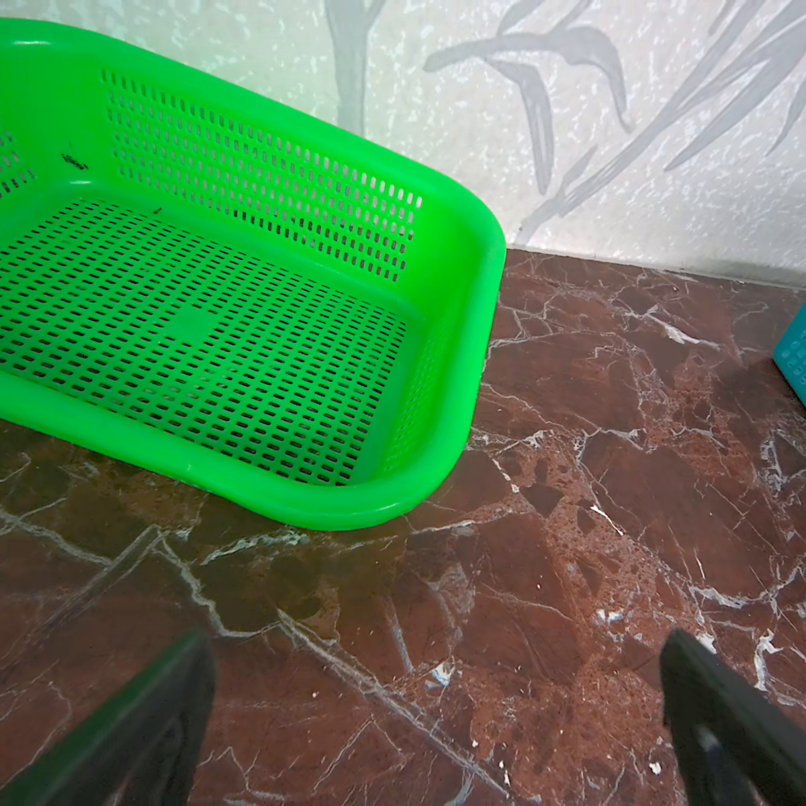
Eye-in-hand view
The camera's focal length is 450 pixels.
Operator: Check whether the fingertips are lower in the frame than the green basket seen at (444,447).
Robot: yes
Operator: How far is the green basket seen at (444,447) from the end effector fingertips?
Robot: around 4 in
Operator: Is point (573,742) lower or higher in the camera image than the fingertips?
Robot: lower
